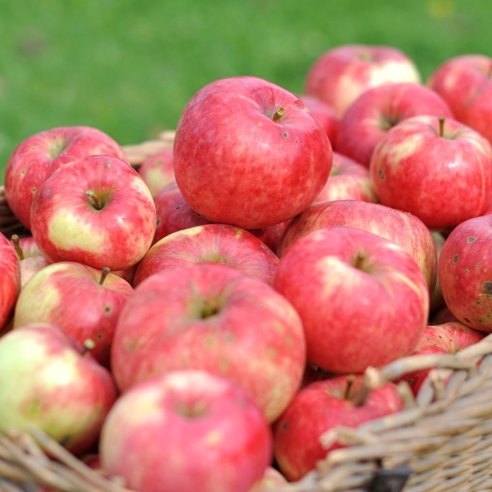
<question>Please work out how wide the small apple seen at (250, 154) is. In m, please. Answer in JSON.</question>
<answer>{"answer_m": 0.069}</answer>
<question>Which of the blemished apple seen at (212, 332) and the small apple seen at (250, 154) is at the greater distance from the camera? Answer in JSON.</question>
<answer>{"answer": "small apple"}</answer>
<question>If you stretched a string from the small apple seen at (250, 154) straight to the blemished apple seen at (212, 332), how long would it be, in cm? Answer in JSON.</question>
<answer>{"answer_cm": 11.2}</answer>
